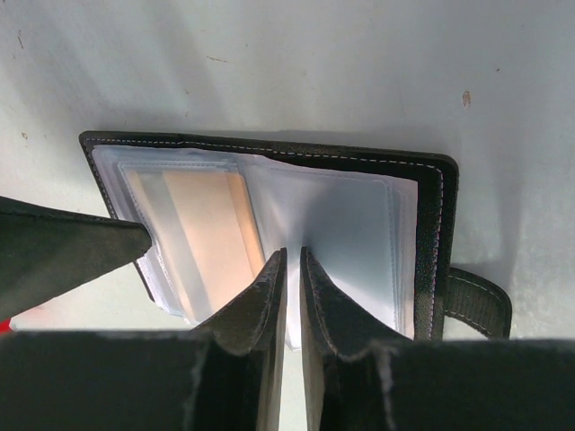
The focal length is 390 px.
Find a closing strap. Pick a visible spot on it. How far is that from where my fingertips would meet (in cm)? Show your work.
Where the fingertips would meet: at (292, 259), depth ≈ 14.9 cm
Closing strap: at (477, 303), depth ≈ 12.5 cm
Ahead = object depth - fingertip depth = 12.5 - 14.9 = -2.4 cm
Right of the fingertips ≈ 6.0 cm
Down from the fingertips ≈ 1.1 cm
Distance = sqrt(ahead^2 + right^2 + down^2) = sqrt((-2.4)^2 + 6.0^2 + 1.1^2) = 6.6 cm
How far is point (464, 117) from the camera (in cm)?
10.0
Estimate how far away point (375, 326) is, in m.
0.079
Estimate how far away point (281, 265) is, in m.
0.126
